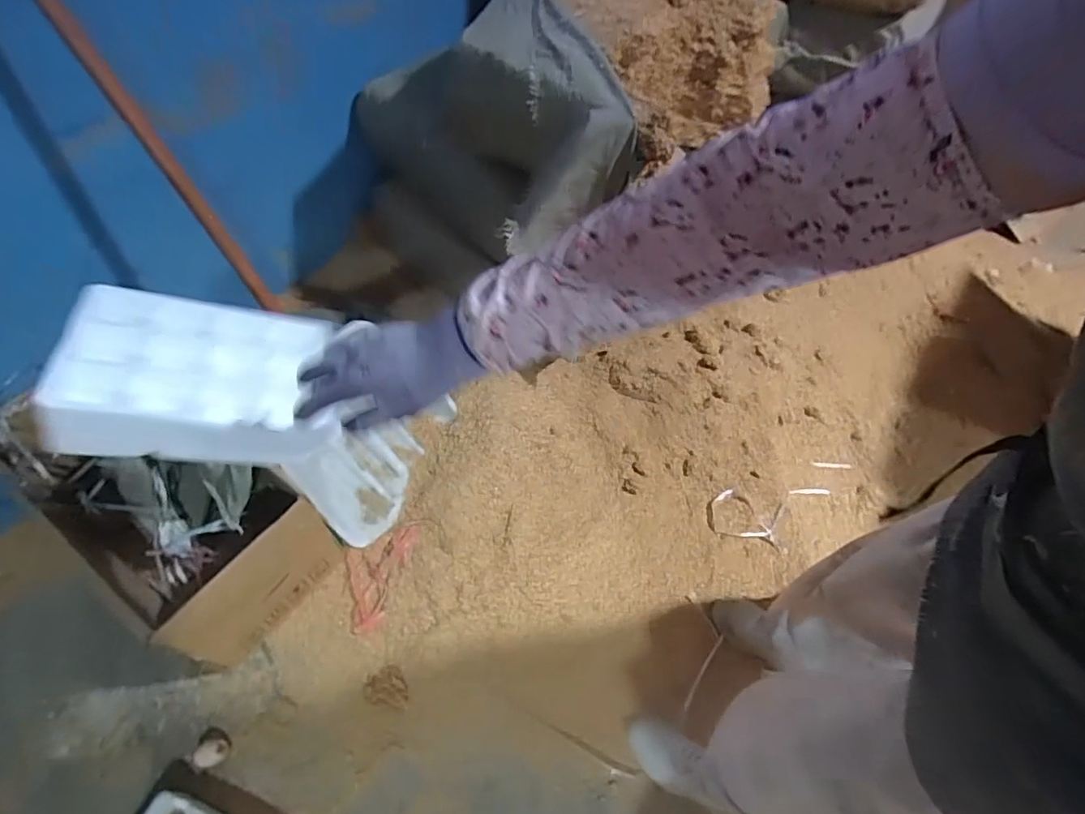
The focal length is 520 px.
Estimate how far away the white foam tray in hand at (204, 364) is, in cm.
57.6
